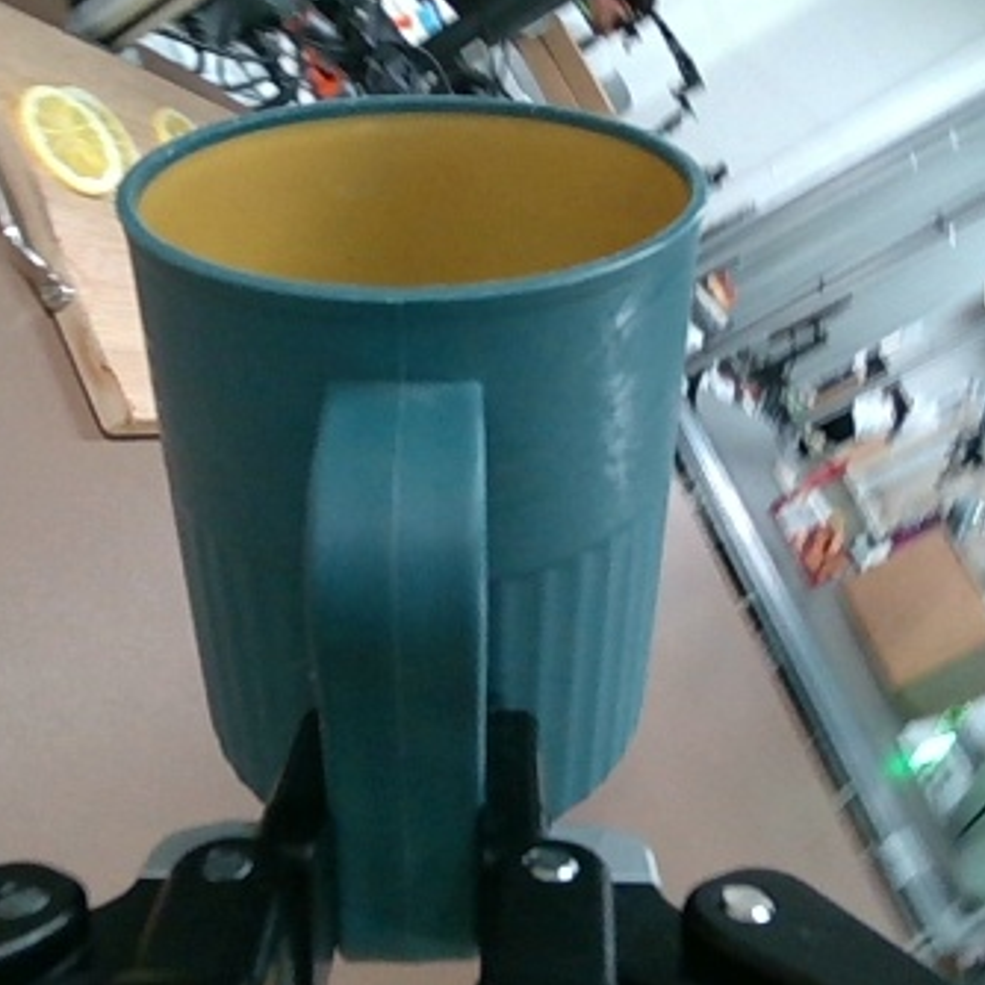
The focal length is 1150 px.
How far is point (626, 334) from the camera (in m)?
0.14
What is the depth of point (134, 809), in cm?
40.4
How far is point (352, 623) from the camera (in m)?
0.11
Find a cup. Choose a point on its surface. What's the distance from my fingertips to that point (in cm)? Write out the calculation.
Where the fingertips would meet: at (415, 774), depth ≈ 16.4 cm
Cup: at (414, 302), depth ≈ 12.4 cm
Ahead = object depth − fingertip depth = 12.4 − 16.4 = -4.0 cm
Right of the fingertips ≈ 0.2 cm
Down from the fingertips ≈ -6.7 cm
Straight-line distance = √(ahead² + right² + down²) = √((-4.0)² + 0.2² + (-6.7)²) = 7.8 cm
